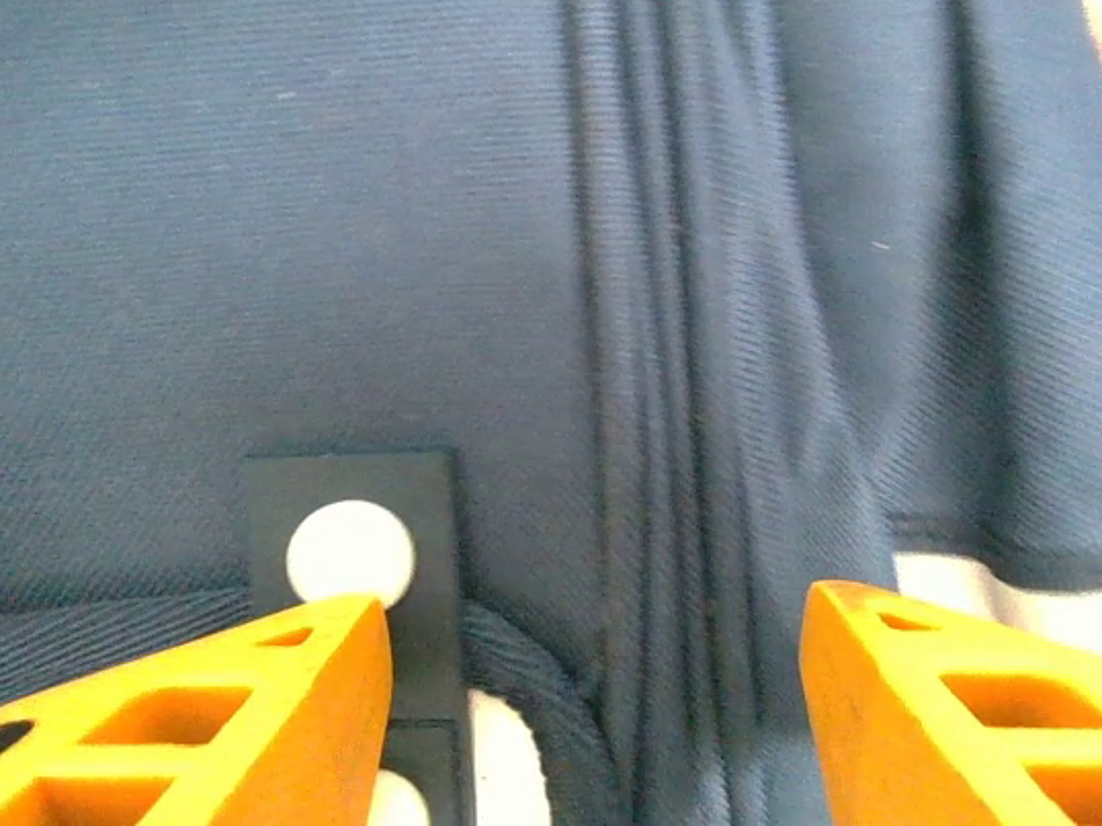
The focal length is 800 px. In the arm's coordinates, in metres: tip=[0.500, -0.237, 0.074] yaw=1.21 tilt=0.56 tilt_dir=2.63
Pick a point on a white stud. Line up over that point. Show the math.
White stud: at (351, 556)
Where the gripper would land: (588, 620)
Offset right in the picture ≈ -0.027 m
Offset up in the picture ≈ 0.008 m
Picture right, in the arm's axes = (cos(yaw), sin(yaw)) = (cos(1.21), sin(1.21)) = (0.353, 0.936)
Picture up, in the arm's axes = (-sin(yaw), cos(yaw)) = (-0.936, 0.353)
Move = offset right × picture right + offset up × picture up = -0.027 × (0.353, 0.936) + 0.008 × (-0.936, 0.353) = (-0.017, -0.022) m
New position = tip + move = (0.500, -0.237) + (-0.017, -0.022) = (0.483, -0.259) m
Distance to move = √((-0.017)² + (-0.022)²) = 0.028 m
Lined up before the move (within 0.02 m)? 0.028 ≥ 0.02, so no
